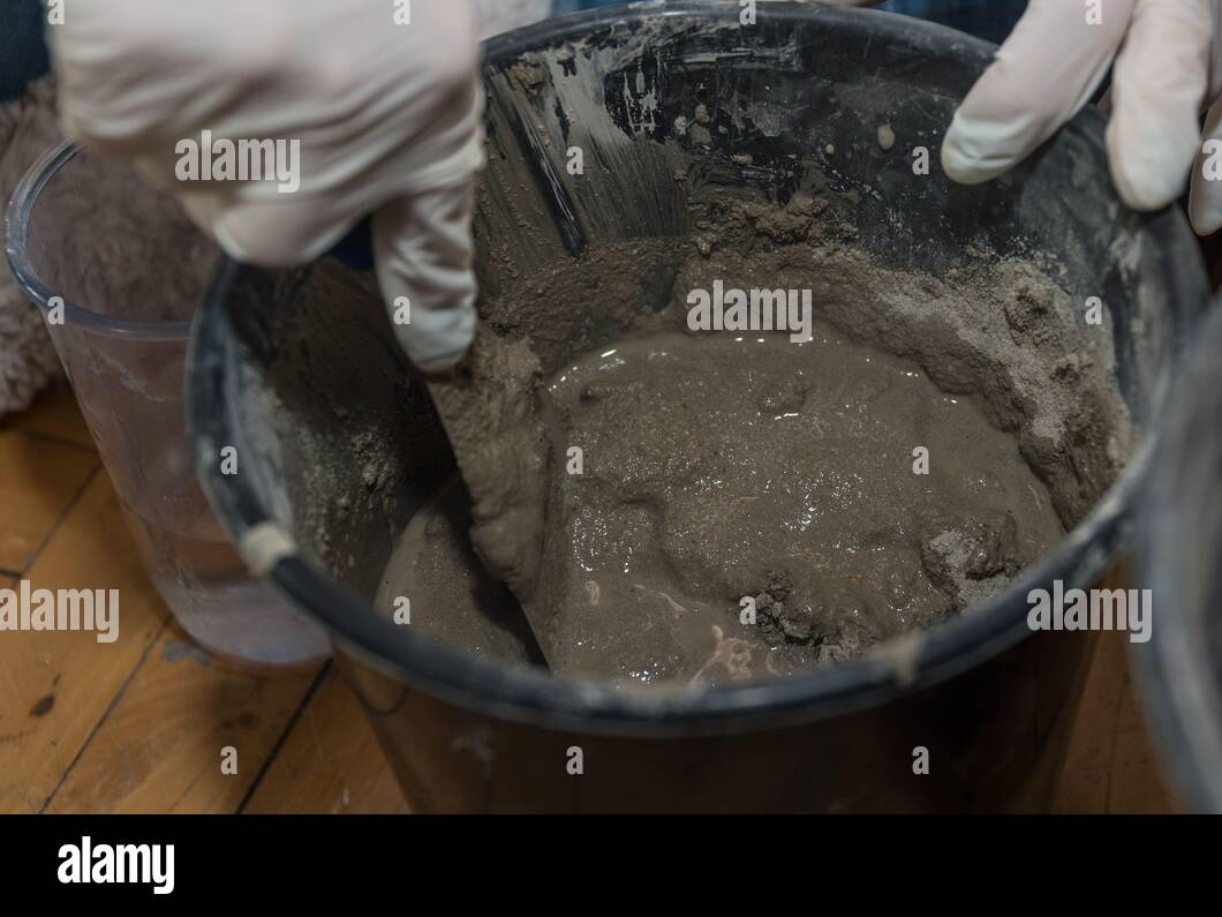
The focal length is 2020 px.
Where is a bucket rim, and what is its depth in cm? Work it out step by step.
Pixel: (680, 703)
Opposite edges: (239, 546), (1160, 403)
Size in pixels = sqrt((1160 - 239)^2 + (546 - 403)^2) = 932 px
Physical size ≈ 23.9 cm
Depth = focal length * physical size / size in pixels = 2020 * 23.9 / 932 = 51.8 cm
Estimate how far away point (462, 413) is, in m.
0.65
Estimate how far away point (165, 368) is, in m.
0.73
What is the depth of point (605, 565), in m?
0.70
